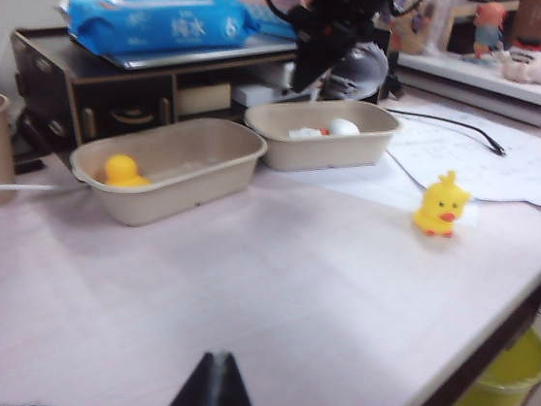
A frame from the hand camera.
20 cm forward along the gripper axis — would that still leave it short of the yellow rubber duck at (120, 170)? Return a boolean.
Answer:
True
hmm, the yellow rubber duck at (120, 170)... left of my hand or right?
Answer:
The answer is left.
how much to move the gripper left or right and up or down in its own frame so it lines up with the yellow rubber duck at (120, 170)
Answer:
The gripper should go 12.7 cm to the left and 10.3 cm down.
